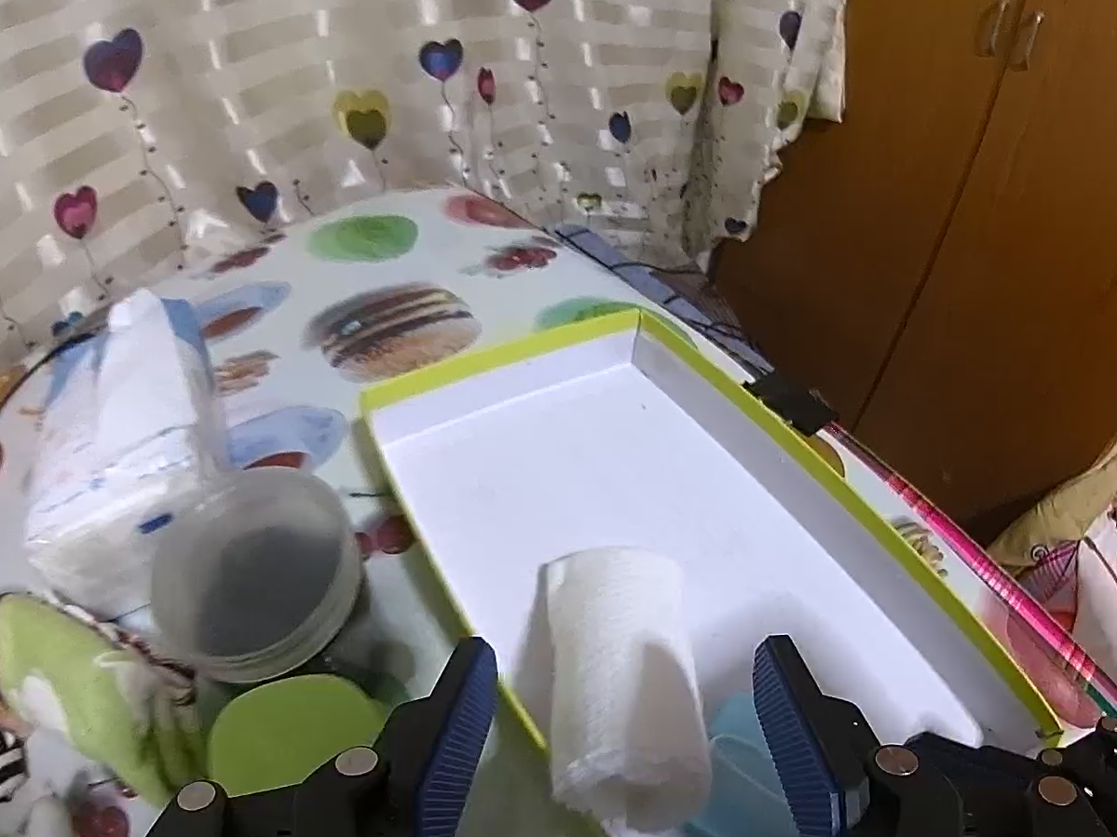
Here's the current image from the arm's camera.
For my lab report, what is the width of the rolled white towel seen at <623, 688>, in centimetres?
Roughly 4.0 cm.
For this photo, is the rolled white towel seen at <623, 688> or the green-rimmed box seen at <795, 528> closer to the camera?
The rolled white towel.
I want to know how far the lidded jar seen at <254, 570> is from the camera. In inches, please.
Roughly 5.4 in.
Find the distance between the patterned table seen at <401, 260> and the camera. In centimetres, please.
Roughly 36.2 cm.
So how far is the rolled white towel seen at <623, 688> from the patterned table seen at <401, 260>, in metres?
Roughly 0.347 m.
